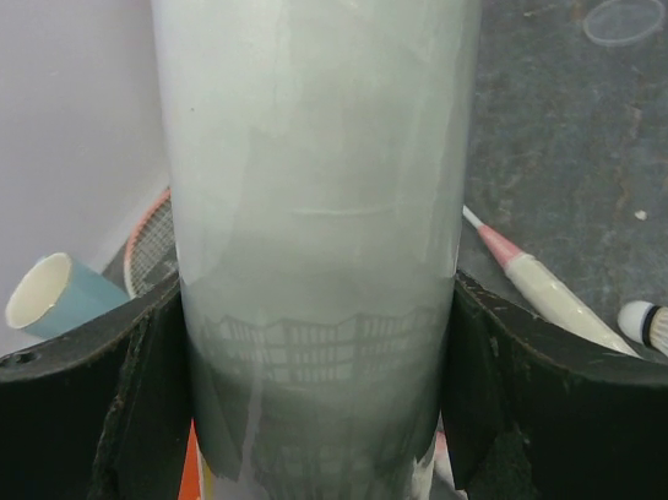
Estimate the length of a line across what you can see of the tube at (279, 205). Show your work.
Physical size ≈ 5.7 cm
Endpoints: (173, 205), (461, 205)
Apparent size = 461 − 173 = 288 px
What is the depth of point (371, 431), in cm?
9.9
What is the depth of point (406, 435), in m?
0.105
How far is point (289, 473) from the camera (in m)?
0.099
